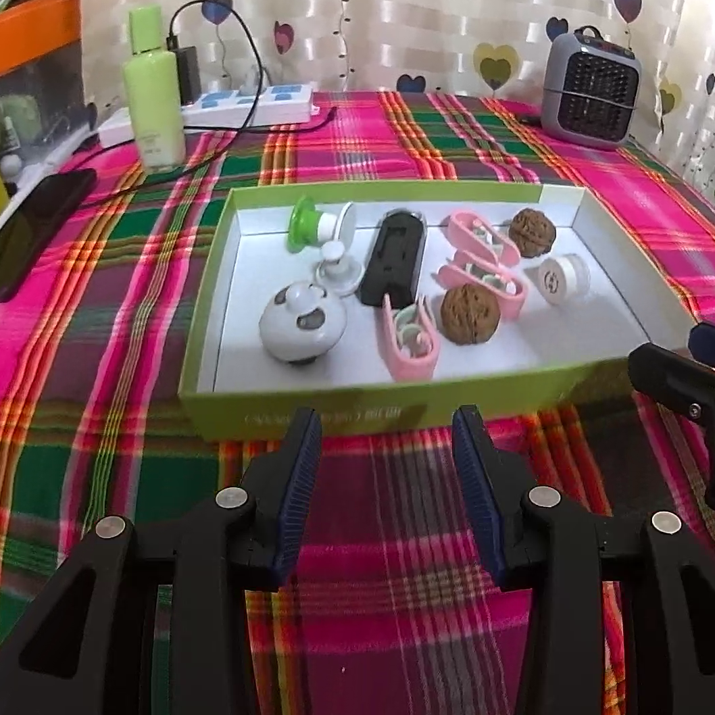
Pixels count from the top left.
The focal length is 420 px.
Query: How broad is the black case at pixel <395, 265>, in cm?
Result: I'd estimate 2.8 cm.
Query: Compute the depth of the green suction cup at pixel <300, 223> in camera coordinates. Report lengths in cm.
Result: Approximately 22.4 cm.
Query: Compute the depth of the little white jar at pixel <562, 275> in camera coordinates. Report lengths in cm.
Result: I'd estimate 21.0 cm.
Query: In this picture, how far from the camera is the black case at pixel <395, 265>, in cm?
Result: I'd say 20.8 cm.
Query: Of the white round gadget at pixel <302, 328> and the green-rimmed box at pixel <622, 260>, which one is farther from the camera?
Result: The green-rimmed box lies farther out.
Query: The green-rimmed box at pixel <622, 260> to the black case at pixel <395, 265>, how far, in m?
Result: Estimated: 0.147 m.
